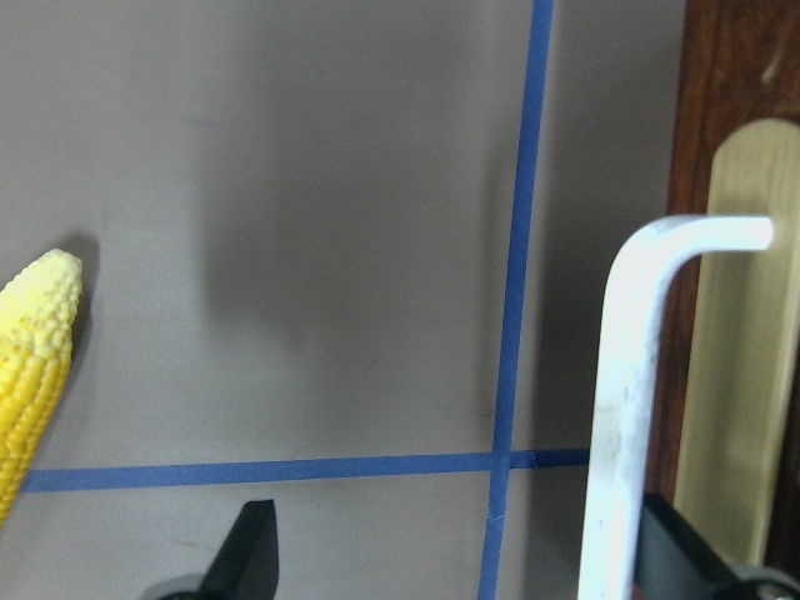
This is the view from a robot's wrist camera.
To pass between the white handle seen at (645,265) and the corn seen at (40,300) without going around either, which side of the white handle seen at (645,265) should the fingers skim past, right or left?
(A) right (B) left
(B)

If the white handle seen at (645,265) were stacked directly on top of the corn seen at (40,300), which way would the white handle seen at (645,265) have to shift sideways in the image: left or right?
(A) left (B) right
(A)

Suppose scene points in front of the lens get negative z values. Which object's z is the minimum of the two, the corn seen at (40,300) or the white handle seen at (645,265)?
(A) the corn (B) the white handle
(A)

